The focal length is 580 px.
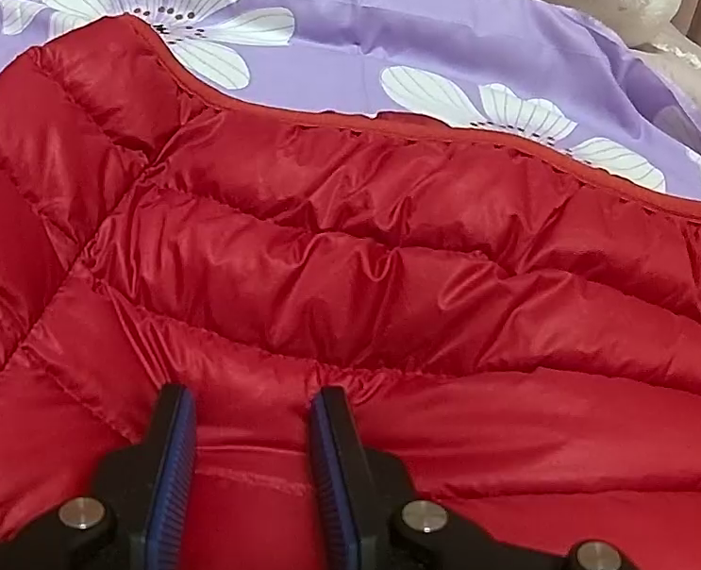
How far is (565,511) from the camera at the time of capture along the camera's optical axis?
0.097 meters

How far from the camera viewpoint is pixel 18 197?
11.1cm

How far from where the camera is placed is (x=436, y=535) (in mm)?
74

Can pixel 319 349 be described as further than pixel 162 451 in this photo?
Yes

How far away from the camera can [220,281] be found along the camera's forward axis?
12.4 centimetres

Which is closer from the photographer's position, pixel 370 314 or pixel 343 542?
pixel 343 542

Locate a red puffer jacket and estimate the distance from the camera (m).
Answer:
(352, 306), 0.124 m

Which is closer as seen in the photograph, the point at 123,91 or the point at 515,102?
the point at 123,91

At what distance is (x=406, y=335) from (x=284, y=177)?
4.8 cm

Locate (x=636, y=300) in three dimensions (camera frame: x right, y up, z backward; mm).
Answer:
(73, -4, -135)

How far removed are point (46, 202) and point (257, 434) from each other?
6.9 centimetres

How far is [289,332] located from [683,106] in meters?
0.454

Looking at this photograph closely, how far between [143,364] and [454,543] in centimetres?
7.1

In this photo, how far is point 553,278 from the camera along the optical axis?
0.129 meters

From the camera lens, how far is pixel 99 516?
6.8cm

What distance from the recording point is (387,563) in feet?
0.233

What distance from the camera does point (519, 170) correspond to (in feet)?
0.461

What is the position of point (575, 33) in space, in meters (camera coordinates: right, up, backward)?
(0.192, 0.201, -0.424)
